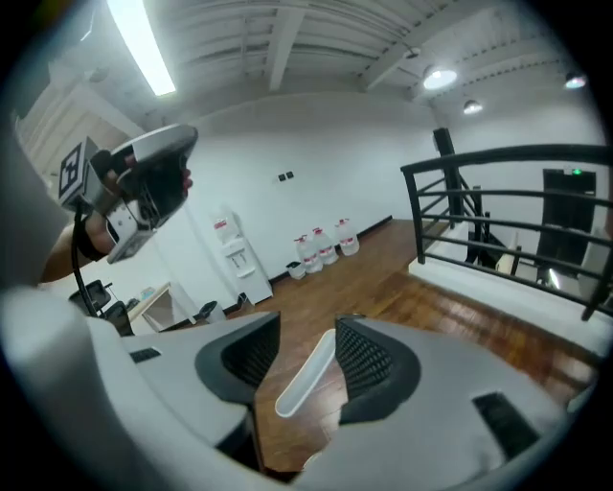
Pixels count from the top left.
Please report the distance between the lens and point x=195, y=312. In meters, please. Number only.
1.720
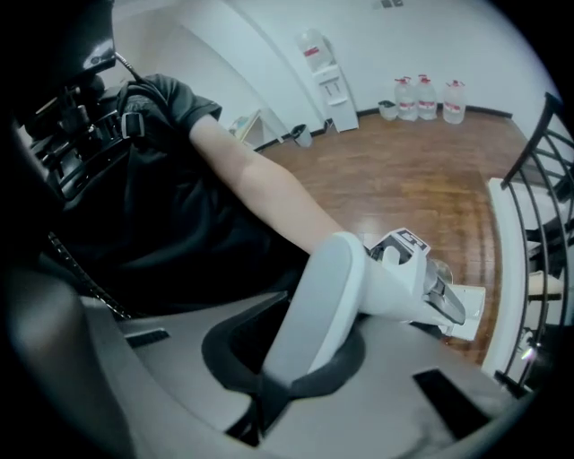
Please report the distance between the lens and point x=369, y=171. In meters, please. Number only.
1.205
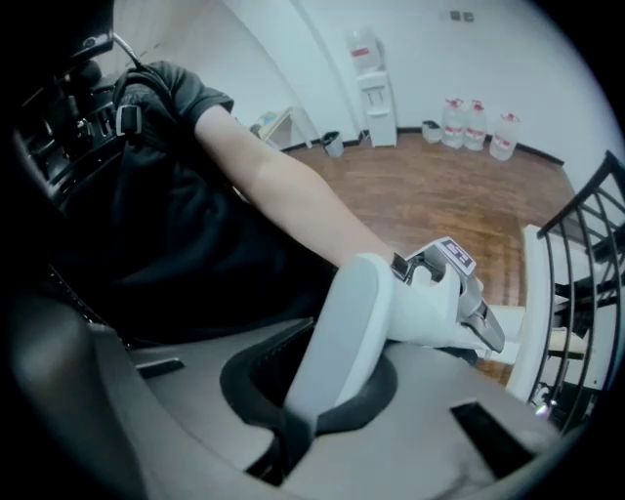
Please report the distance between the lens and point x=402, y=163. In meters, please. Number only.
1.323
